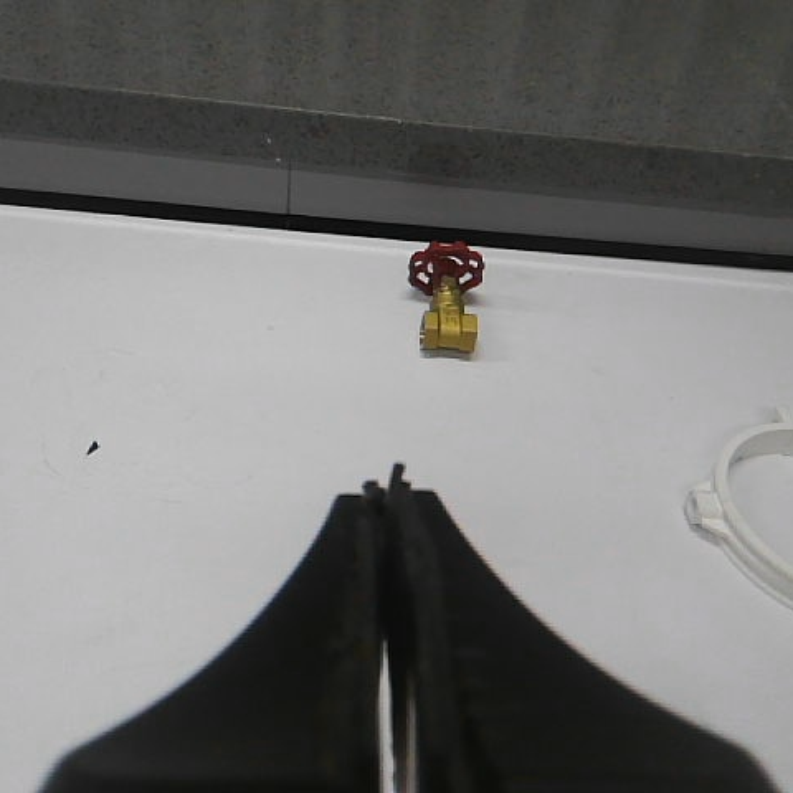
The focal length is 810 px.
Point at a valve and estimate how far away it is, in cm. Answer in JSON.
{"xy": [448, 268], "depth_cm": 54.4}
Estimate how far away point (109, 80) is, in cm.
54.9
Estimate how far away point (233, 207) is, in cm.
60.7
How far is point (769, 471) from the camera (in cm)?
47.4
